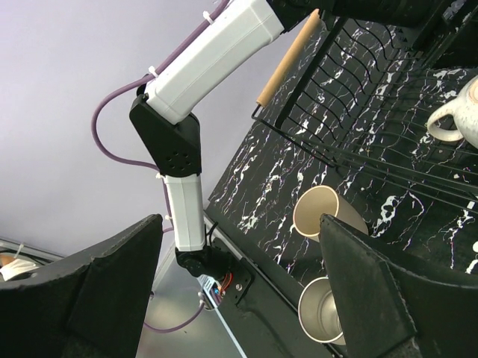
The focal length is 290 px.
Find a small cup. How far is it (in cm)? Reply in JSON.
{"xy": [321, 201], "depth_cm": 44.3}
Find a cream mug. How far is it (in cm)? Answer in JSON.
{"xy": [464, 107], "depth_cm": 32.0}
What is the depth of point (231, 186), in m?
0.838
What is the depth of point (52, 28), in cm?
66.1
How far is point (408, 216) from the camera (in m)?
0.420
